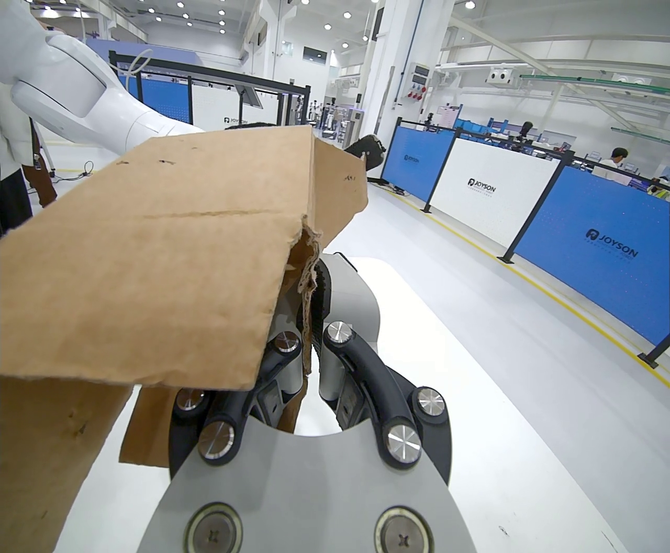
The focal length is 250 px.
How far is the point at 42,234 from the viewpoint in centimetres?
7.2

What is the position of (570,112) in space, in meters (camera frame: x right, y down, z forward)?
(4.070, -2.697, 3.862)

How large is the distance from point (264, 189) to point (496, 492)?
0.41 m

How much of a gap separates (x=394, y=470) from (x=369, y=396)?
0.73 inches

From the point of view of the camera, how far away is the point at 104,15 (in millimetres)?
4256

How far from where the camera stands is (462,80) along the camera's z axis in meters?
4.94

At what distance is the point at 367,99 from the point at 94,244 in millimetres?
4516

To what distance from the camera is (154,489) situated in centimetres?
23.1

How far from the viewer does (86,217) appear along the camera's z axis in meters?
0.08

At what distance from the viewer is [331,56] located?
472.8 cm

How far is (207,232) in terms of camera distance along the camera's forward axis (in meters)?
0.07

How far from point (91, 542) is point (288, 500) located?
0.953 ft

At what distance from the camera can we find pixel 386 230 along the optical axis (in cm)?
268.4

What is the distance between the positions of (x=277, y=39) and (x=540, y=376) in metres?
6.07

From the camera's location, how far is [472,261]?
7.994ft

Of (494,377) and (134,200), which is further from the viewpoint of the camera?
(494,377)

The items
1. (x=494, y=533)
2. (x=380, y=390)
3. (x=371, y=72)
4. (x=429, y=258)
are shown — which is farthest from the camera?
(x=371, y=72)

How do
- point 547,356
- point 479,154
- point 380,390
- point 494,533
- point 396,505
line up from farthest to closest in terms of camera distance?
point 479,154 → point 547,356 → point 494,533 → point 380,390 → point 396,505

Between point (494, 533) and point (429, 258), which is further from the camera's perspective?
point (429, 258)

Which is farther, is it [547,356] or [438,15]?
[438,15]

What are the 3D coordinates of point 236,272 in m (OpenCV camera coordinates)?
(-0.022, 0.000, 0.063)

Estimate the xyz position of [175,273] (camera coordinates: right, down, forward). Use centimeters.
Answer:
(-3.7, 0.0, 6.3)

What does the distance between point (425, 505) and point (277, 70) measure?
6.17 meters
